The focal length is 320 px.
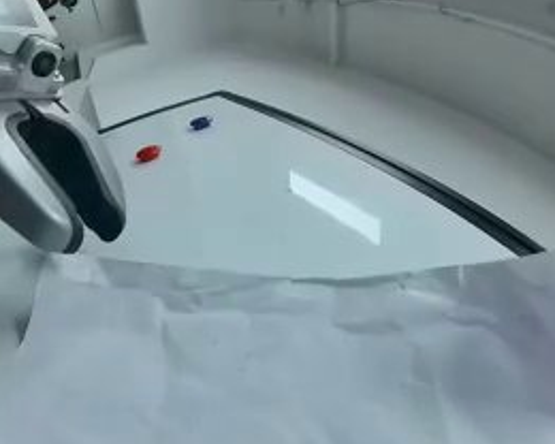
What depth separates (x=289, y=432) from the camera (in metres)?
0.105

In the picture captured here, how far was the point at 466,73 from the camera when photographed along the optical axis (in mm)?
1534

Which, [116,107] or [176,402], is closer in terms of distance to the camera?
[176,402]

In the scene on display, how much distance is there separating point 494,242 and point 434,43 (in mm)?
1870

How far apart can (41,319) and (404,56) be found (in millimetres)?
2149

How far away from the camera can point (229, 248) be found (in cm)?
20.7

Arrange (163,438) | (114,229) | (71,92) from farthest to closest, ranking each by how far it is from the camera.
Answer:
(71,92), (114,229), (163,438)

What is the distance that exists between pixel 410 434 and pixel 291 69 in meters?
2.476

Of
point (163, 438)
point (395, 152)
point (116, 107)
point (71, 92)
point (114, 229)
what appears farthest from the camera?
point (71, 92)

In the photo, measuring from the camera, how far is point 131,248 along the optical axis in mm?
221

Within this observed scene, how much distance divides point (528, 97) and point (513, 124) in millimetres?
150

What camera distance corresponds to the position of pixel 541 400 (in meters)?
0.102

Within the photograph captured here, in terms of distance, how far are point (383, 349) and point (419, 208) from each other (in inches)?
5.09

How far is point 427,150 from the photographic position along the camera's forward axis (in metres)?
1.283

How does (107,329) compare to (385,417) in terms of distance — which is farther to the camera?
(107,329)

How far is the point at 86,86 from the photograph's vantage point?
3.003 metres

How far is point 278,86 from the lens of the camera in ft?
6.521

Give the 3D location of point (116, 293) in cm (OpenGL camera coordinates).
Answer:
(-9.6, -3.8, -17.7)

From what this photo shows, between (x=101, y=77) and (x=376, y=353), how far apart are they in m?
3.633

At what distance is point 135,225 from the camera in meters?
0.248

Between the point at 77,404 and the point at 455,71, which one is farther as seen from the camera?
the point at 455,71

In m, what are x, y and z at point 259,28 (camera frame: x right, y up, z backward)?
(-0.157, 1.804, -2.986)

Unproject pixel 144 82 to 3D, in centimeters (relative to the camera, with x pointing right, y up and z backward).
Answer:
(-101.7, 113.9, -249.7)
